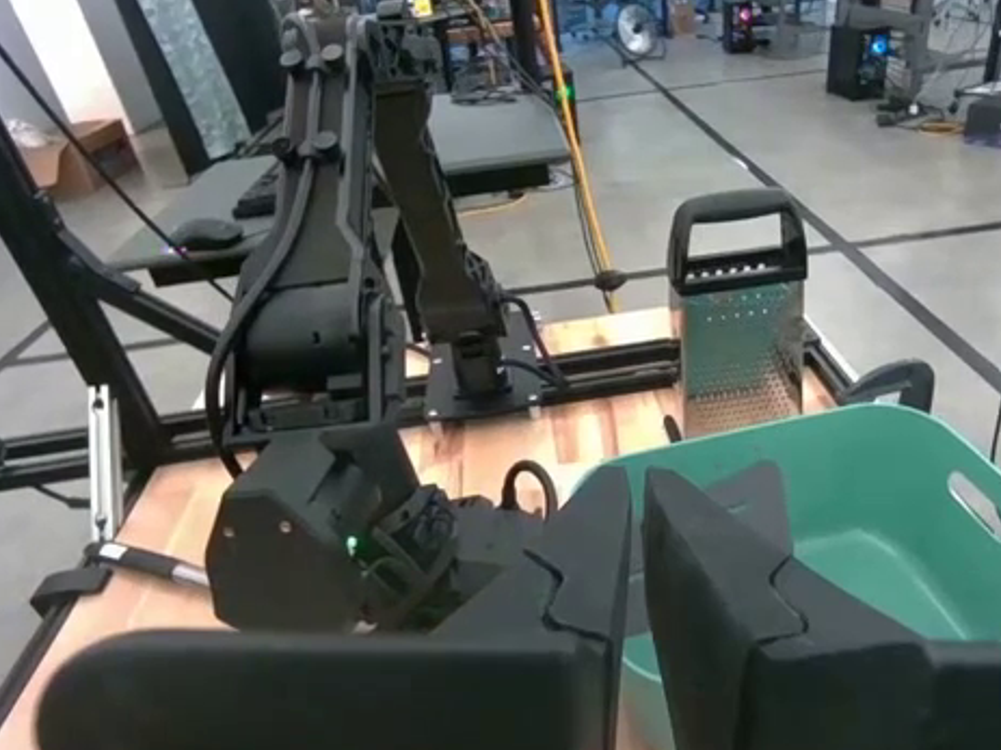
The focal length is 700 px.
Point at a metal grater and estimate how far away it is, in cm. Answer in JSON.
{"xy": [736, 288], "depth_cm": 59.0}
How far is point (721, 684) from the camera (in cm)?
6.9
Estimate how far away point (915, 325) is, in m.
2.453
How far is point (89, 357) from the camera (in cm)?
67.4
